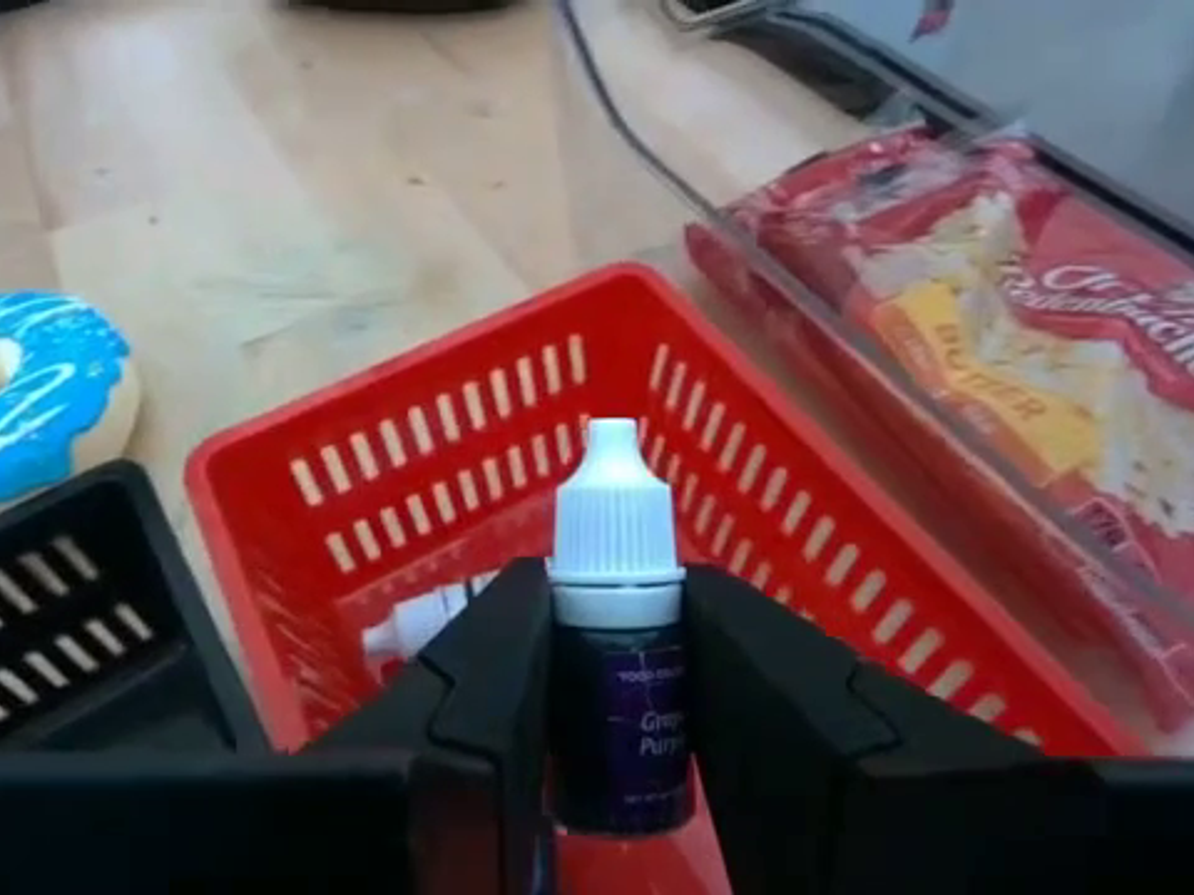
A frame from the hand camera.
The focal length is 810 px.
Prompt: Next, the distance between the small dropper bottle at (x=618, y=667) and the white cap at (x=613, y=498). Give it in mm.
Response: 20mm

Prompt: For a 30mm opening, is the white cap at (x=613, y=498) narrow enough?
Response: yes

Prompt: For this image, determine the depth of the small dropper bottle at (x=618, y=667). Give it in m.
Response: 0.090m

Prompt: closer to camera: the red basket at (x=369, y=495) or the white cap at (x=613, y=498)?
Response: the white cap

